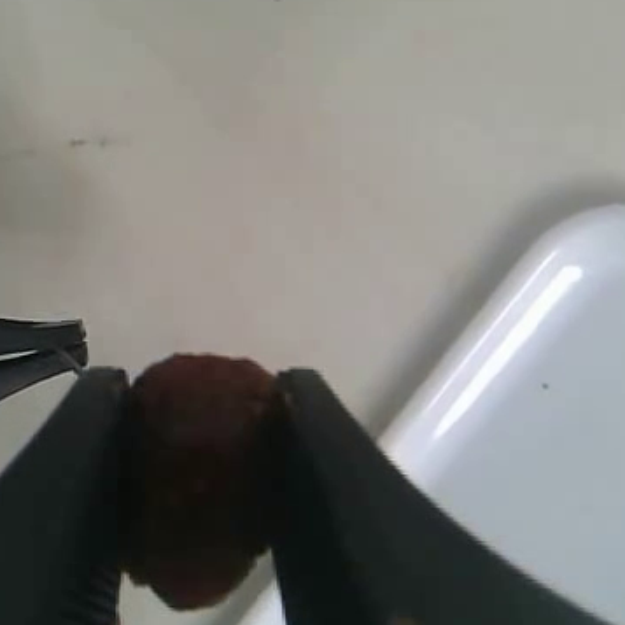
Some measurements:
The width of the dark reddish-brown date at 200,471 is 0.019 m.
